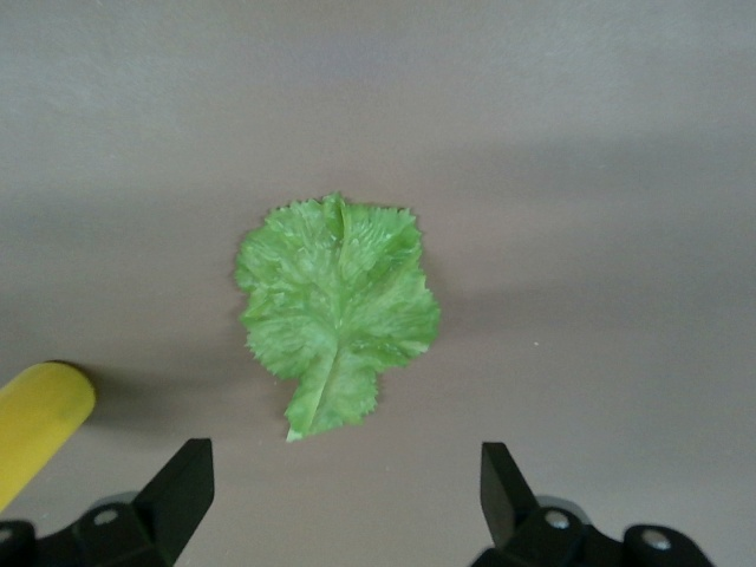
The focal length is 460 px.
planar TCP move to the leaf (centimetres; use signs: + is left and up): [1.1, 3.2]
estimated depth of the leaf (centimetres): 27.4
